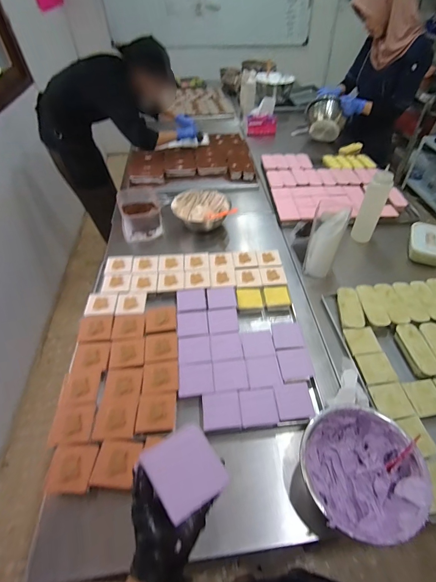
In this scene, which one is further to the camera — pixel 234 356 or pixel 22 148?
pixel 22 148

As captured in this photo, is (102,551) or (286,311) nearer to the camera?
(102,551)

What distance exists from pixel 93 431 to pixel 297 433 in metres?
0.435

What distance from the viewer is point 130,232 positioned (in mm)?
1170

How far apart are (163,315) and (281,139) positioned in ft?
4.697

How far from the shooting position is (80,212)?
2.257 meters

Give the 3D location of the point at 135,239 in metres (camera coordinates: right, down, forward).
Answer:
(-0.295, -0.182, 1.154)

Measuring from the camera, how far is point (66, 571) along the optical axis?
0.520 metres

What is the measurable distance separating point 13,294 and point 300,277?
1.338m

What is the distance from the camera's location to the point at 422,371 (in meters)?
0.715

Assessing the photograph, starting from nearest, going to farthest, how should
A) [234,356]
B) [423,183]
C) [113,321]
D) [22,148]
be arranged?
[234,356]
[113,321]
[22,148]
[423,183]

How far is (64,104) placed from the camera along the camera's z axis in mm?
1443

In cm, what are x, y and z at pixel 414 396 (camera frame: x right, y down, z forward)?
(45.8, 24.6, 66.3)

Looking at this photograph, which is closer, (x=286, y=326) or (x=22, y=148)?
(x=286, y=326)

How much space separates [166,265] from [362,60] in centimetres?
149.0

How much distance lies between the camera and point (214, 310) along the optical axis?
2.883 ft

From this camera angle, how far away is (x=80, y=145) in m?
1.577

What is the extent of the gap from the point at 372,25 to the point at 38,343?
2.210 meters

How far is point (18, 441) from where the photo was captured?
131.1cm

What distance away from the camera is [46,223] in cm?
187.2

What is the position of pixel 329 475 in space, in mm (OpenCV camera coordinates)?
(229, 379, 591)

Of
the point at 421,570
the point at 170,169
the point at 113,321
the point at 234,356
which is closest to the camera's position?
the point at 234,356

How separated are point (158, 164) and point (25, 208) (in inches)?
29.75
